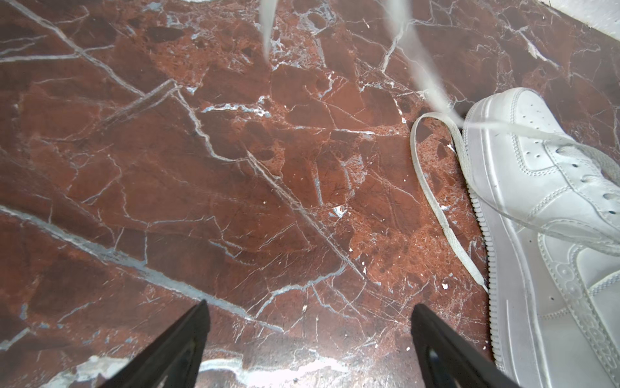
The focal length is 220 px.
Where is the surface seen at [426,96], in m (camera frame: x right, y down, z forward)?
(0.135, -0.103, 0.248)

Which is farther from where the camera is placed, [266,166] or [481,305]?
[481,305]

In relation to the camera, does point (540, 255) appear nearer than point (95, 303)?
No

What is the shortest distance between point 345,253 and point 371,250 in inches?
1.02

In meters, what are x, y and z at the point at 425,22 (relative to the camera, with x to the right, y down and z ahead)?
(0.146, -0.200, 0.272)

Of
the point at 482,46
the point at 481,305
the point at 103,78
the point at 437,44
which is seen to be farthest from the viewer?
the point at 482,46

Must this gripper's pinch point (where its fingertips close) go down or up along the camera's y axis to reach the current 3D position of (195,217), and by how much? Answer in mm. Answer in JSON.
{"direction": "up", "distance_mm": 34}

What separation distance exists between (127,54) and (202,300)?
187 millimetres

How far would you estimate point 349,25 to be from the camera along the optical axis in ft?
0.780

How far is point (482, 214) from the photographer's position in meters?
0.224

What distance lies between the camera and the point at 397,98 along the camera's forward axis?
0.776ft

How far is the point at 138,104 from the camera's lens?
0.547ft

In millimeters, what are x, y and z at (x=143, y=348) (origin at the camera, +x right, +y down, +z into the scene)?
(-107, 94, 140)

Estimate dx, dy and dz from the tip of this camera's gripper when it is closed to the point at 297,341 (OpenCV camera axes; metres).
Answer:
(-0.007, 0.054, 0.071)

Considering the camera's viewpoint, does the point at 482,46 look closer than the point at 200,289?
No

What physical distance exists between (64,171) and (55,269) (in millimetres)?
60

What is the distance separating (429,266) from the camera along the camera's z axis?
0.207 m

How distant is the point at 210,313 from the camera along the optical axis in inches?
6.04

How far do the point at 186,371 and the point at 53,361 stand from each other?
11.9cm

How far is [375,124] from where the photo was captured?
0.222 meters

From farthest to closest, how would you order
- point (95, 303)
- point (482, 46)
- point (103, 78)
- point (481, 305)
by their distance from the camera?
point (482, 46), point (481, 305), point (103, 78), point (95, 303)

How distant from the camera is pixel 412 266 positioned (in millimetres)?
202

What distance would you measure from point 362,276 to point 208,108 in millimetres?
186

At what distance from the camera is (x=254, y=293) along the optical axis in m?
0.164

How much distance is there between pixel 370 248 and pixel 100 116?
9.17 inches

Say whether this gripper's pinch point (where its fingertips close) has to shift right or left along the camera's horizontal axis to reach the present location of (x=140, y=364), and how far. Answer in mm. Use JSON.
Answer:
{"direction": "left", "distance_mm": 48}

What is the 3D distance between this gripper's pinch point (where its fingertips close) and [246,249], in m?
0.088
